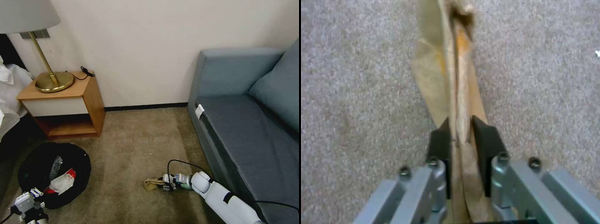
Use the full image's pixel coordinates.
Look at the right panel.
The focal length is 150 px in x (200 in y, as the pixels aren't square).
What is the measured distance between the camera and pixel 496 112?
0.15 meters

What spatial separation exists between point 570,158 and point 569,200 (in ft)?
0.35

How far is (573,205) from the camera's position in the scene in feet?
0.21

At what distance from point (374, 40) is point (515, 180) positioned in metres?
0.17

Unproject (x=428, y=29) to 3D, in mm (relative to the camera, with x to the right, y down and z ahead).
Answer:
(-21, -59, 147)

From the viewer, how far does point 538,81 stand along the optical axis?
0.17 meters

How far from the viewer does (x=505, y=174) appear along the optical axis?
8.4cm

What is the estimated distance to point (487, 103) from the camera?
0.16 meters

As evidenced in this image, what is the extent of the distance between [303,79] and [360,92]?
0.05 meters

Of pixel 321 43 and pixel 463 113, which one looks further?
pixel 321 43

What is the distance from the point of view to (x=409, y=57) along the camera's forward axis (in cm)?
16.2

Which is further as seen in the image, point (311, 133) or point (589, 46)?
point (589, 46)

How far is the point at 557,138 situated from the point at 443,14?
0.14 meters

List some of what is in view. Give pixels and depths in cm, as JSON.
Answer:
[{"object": "flattened tan paper bag", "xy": [447, 81], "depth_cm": 13.2}]

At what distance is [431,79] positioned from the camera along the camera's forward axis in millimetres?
147

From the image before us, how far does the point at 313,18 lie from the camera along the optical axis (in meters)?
0.16

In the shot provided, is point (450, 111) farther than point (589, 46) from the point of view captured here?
No

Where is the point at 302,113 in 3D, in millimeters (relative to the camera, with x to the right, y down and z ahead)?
(-126, 2, 130)
